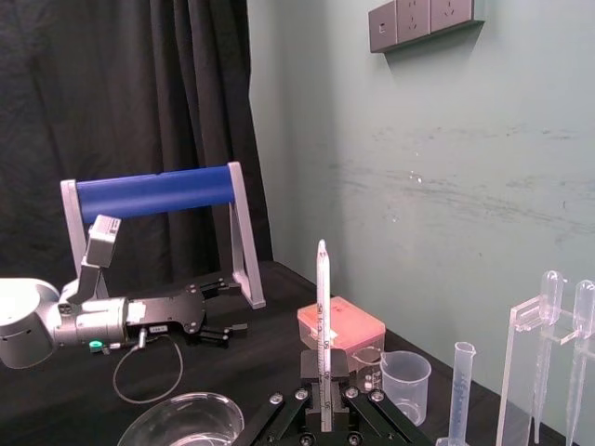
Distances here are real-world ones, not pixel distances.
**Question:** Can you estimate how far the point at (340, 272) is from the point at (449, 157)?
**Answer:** Straight line: 58 cm.

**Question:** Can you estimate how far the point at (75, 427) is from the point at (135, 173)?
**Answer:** Straight line: 92 cm.

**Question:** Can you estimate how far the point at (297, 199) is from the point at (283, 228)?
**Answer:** Straight line: 20 cm.

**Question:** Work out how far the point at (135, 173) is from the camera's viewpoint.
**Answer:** I'd say 122 cm.

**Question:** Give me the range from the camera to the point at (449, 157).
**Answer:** 75 cm or so.

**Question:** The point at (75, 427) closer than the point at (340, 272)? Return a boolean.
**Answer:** True

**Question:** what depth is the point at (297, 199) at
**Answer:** Roughly 137 cm from the viewpoint.

